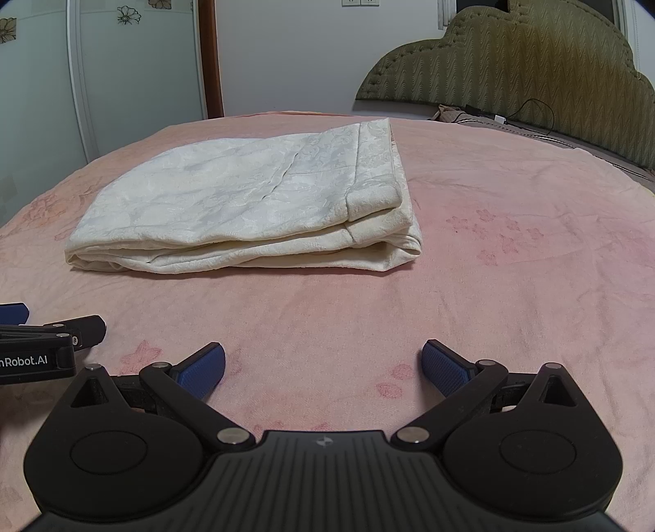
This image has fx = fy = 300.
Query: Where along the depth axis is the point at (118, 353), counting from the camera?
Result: Roughly 5.8 inches.
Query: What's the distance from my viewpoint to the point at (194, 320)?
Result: Roughly 6.6 inches.
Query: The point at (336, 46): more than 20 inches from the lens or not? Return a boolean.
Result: True
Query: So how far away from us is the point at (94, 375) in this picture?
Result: Roughly 2.8 inches.
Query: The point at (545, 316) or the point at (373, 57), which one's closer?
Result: The point at (545, 316).
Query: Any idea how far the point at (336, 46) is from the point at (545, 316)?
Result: Roughly 58.1 inches.
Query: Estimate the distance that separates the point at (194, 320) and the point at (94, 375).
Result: Roughly 3.8 inches.
